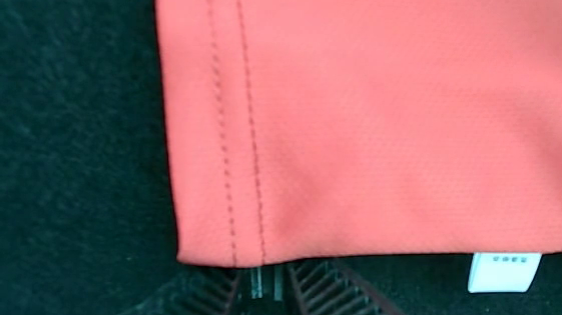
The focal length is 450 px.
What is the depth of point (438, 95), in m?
0.11
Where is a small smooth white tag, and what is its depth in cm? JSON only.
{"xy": [504, 271], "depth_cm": 11.6}
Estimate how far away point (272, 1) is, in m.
0.10
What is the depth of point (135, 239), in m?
0.12
